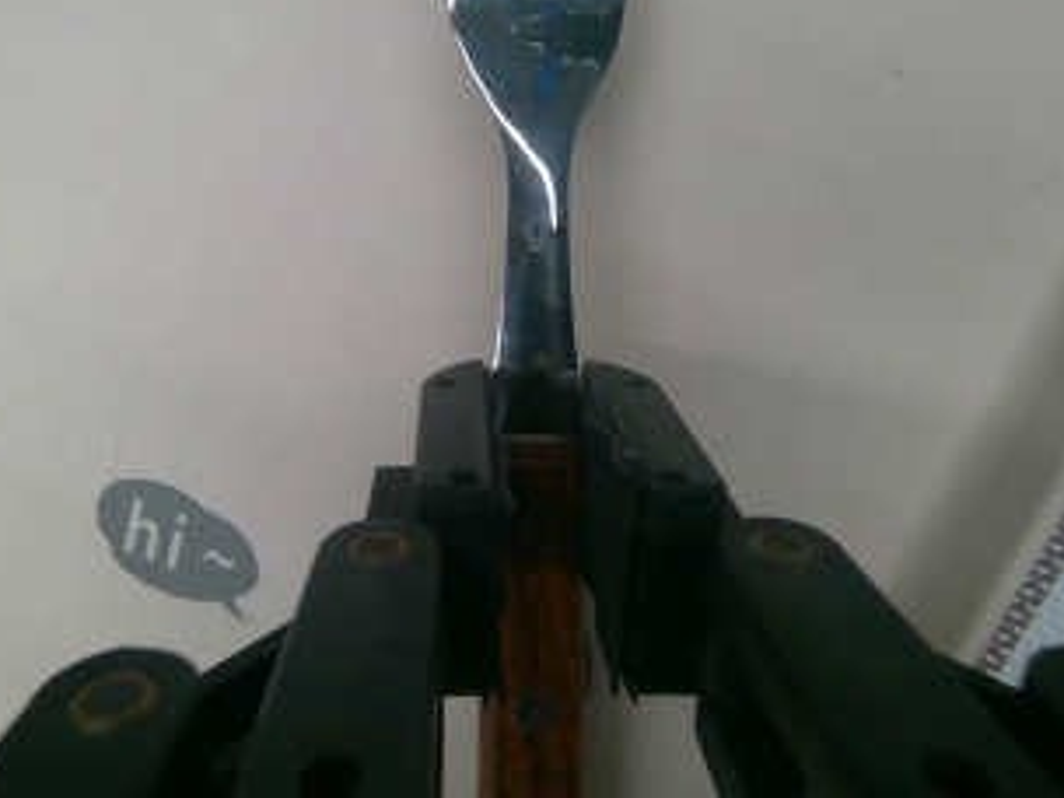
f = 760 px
### Longest side of the grey speech bubble at column 169, row 540 — how long (mm)? A rough figure will do.
33

### Distance of the fork at column 533, row 169 relative to the grey speech bubble at column 169, row 540 (mm)? A rough figure will do.
92

### What is the distance between the camera and the grey speech bubble at column 169, row 540 (mm)? A rough figure will do.
135

